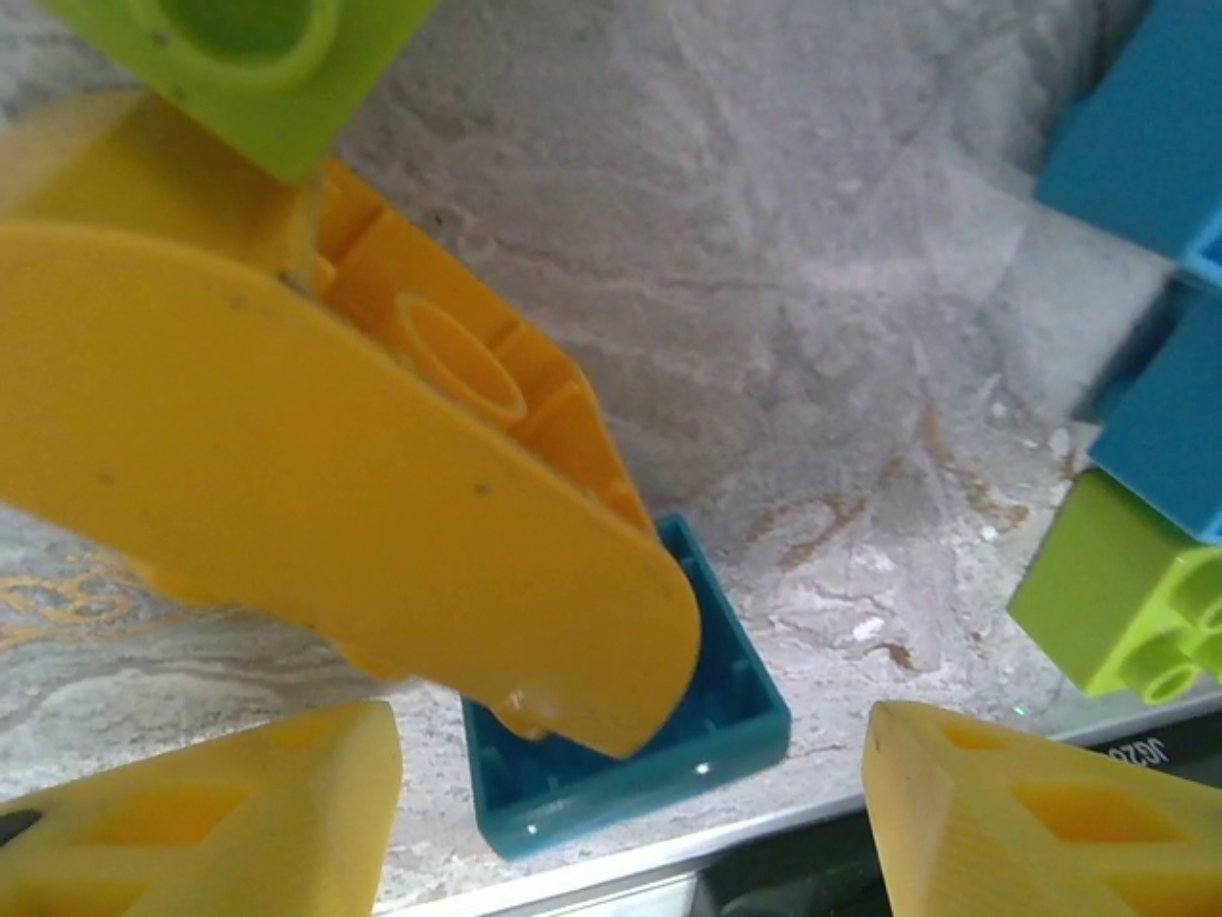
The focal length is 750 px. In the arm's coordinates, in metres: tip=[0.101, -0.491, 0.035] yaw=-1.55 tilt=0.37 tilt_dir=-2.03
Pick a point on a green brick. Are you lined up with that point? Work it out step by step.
Green brick: at (1117, 597)
Where the gripper would land: (591, 641)
Error right in the image ≈ 0.077 m
Error up in the image ≈ -0.001 m
Image right, in the arm's axes = (cos(yaw), sin(yaw)) = (cos(-1.55), sin(-1.55)) = (0.021, -1.000)
Image up, in the arm's axes = (-sin(yaw), cos(yaw)) = (1.000, 0.021)
Move = error right · image right + error up · image up = 0.077 · (0.021, -1.000) + (-0.001) · (1.000, 0.021) = (0.001, -0.077) m
Goal = tip + move = (0.101, -0.491) + (0.001, -0.077) = (0.102, -0.568) m
Distance to move = √(0.001² + (-0.077)²) = 0.077 m
Lined up (within 0.02 m)? 0.077 ≥ 0.02, so no
